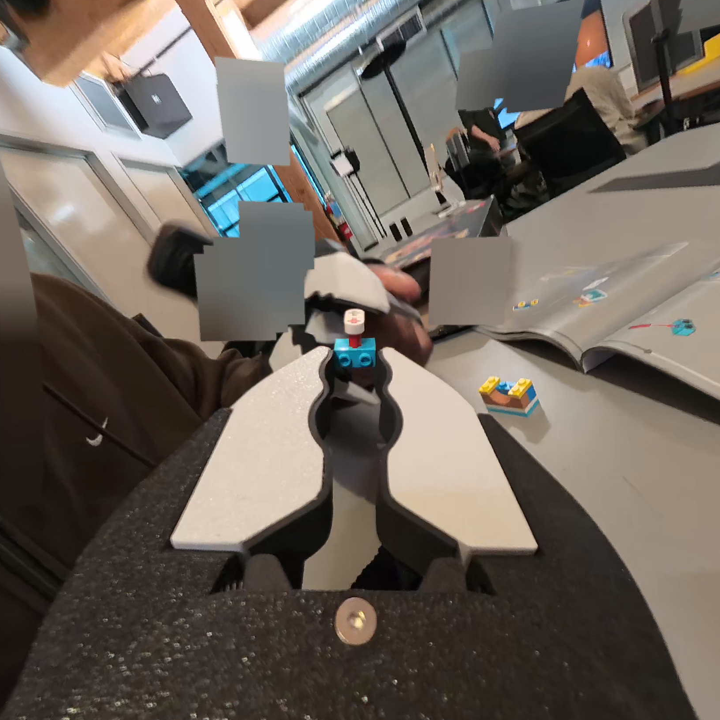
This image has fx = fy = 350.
Seen from the camera, of the surface at (238,26) and the surface at (514,483) the further one is the surface at (238,26).
The surface at (36,215) lies at roughly 2.1 metres from the camera.
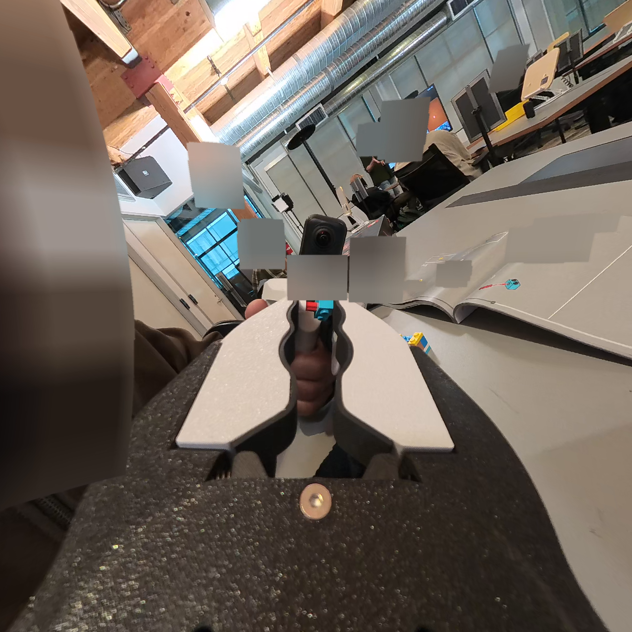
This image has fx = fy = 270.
Seen from the camera, of the surface at (469,157) and the surface at (502,288) the further one is the surface at (469,157).
The surface at (147,132) lies at roughly 3.5 metres from the camera.
